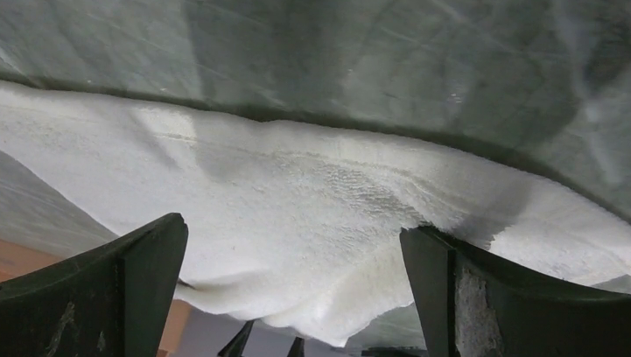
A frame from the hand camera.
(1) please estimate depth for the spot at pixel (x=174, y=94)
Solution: 10.8 cm
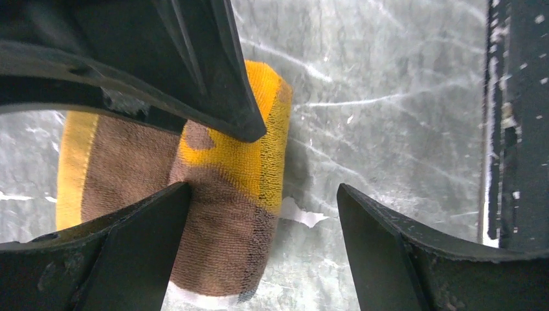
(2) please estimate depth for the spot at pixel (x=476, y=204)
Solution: 18.8 cm
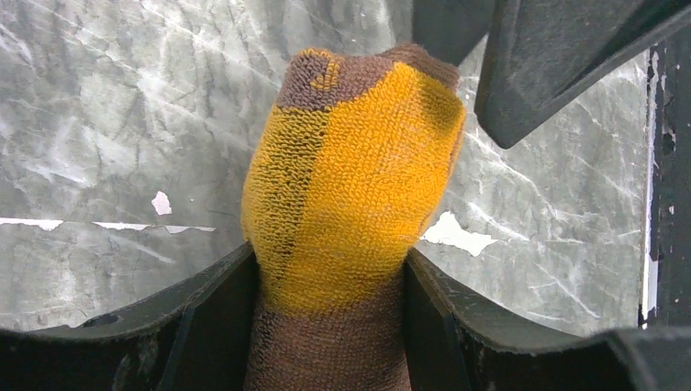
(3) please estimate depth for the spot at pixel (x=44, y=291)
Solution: 13.8 cm
